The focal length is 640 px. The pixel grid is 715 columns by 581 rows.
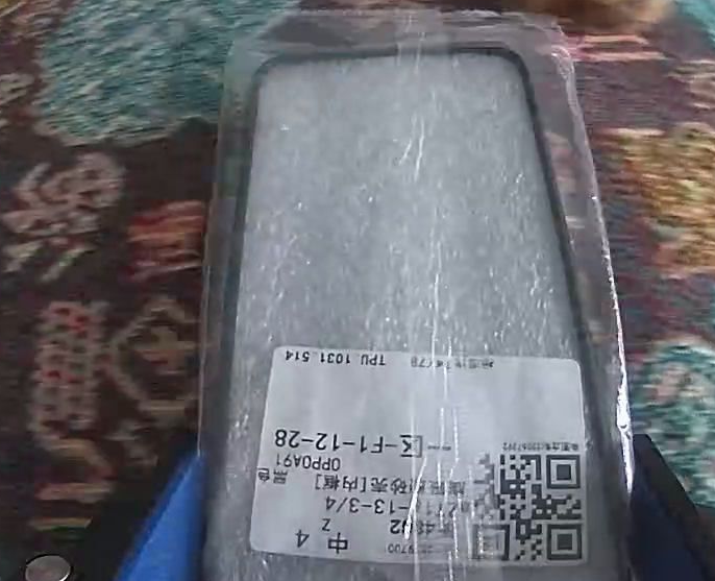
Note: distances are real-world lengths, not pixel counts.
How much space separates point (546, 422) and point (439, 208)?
0.136 feet

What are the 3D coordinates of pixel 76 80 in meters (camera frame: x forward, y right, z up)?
(0.190, -0.093, 0.068)

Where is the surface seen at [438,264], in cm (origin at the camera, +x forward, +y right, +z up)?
(10.8, 1.4, 0.4)

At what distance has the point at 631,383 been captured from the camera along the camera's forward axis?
0.422ft

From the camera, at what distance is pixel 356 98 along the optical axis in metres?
0.123

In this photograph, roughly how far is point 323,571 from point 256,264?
0.171ft

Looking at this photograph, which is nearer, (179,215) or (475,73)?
(475,73)

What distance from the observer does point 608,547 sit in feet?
0.292

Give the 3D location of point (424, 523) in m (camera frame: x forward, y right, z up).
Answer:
(0.091, 0.010, -0.035)

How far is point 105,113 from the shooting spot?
180 millimetres

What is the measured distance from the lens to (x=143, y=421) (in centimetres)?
13.1

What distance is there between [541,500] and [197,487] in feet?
0.175

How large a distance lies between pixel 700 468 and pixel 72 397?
137mm

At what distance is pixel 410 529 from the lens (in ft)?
0.298

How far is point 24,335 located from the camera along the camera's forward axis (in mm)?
143

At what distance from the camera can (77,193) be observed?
0.165m

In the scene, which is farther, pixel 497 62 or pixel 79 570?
pixel 497 62

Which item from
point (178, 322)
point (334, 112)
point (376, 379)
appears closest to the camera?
point (376, 379)

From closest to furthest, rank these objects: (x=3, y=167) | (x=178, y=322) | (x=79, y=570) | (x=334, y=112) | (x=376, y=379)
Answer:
(x=79, y=570) < (x=376, y=379) < (x=334, y=112) < (x=178, y=322) < (x=3, y=167)

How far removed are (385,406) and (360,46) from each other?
7.7 cm

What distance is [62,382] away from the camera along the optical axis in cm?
13.6

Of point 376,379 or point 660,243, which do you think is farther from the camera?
point 660,243

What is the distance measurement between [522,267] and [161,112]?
0.399ft
